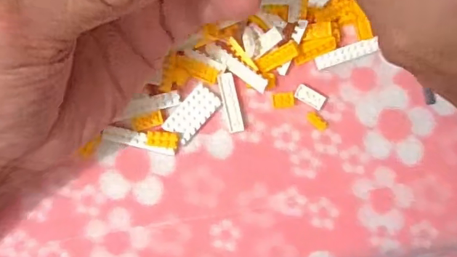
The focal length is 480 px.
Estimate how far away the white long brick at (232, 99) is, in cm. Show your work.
Opposite edges: (224, 72), (236, 132)
True size: about 3.3 cm
Apparent size = sqrt((236 - 224)^2 + (132 - 72)^2) = 61 px
Depth = focal length * true size / apparent size = 480 * 3.3 / 61 = 26.0 cm
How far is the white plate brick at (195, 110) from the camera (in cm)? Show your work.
Opposite edges: (206, 86), (166, 130)
True size: about 3.2 cm
Apparent size = sqrt((206 - 166)^2 + (130 - 86)^2) = 59 px
Depth = focal length * true size / apparent size = 480 * 3.2 / 59 = 26.0 cm
